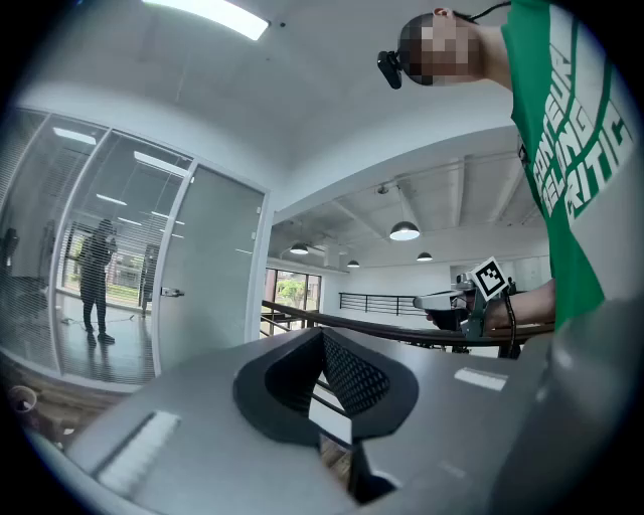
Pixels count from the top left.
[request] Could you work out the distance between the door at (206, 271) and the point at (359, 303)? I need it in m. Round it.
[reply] approximately 6.4 m
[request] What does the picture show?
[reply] A wide fisheye view over a grey surface with a black gripper in front, a person in a green and white shirt with a pixelated face on the right, and glass panels and a railing in a white room behind.
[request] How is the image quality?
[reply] It is brightly lit but somewhat soft, with strong fisheye distortion and dark corners.
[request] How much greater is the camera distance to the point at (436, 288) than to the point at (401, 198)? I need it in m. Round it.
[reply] approximately 1.6 m
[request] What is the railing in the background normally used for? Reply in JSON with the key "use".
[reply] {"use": "keeping people from falling over an edge"}
